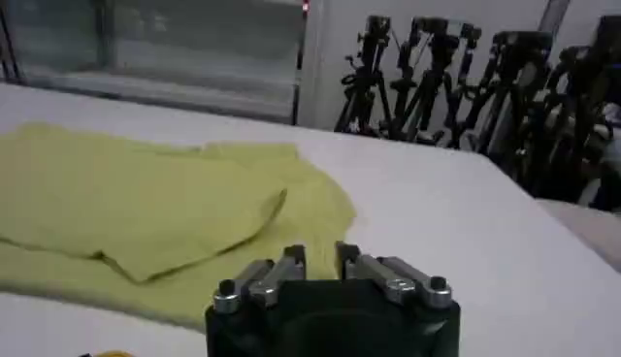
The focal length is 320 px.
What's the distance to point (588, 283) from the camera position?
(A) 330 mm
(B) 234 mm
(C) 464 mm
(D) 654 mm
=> (A)
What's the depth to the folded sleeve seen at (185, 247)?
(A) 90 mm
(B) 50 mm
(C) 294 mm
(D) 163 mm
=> (C)
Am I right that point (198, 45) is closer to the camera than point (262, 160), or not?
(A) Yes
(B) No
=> (B)
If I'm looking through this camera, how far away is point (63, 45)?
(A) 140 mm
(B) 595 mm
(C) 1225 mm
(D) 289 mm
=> (C)
